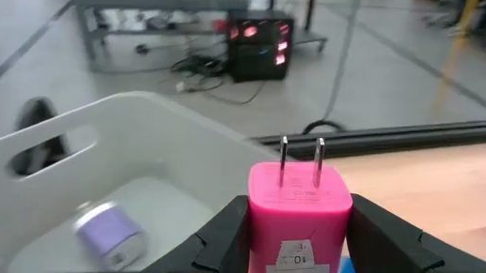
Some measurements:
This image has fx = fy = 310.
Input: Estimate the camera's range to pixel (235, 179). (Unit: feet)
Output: Pixel (235, 179) sits about 0.7ft away.
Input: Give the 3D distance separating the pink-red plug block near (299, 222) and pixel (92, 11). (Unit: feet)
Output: approx 9.2ft
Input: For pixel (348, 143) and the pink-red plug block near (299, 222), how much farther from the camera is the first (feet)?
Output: Pixel (348, 143) is farther by 0.8ft.
